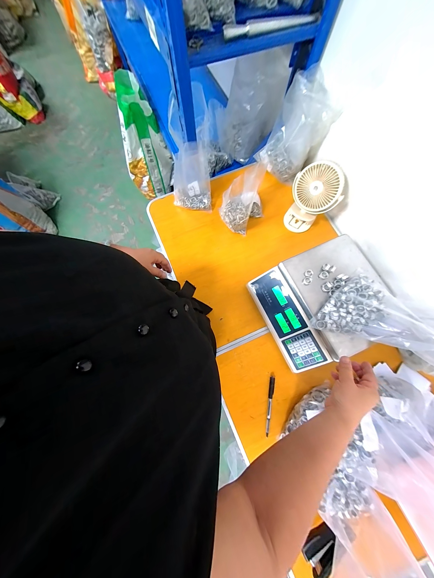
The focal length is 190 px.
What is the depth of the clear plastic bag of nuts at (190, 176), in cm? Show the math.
Edge pixels: (192, 141), (192, 210)
True size parallel to the image plane ≈ 23.5 cm
Size in the image = 210 - 141 = 69 px
Depth = focal length * true size / size in the image = 190 * 23.5 / 69 = 64.7 cm
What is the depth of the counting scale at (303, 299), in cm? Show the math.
Edge pixels: (271, 335), (381, 279)
True size parallel to the image plane ≈ 35.4 cm
Size in the image = sqrt((381 - 271)^2 + (335 - 279)^2) = 123 px
Depth = focal length * true size / size in the image = 190 * 35.4 / 123 = 54.7 cm
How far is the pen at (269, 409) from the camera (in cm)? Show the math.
Edge pixels: (272, 374), (267, 437)
True size parallel to the image plane ≈ 17.7 cm
Size in the image = sqrt((272 - 267)^2 + (437 - 374)^2) = 63 px
Depth = focal length * true size / size in the image = 190 * 17.7 / 63 = 53.4 cm
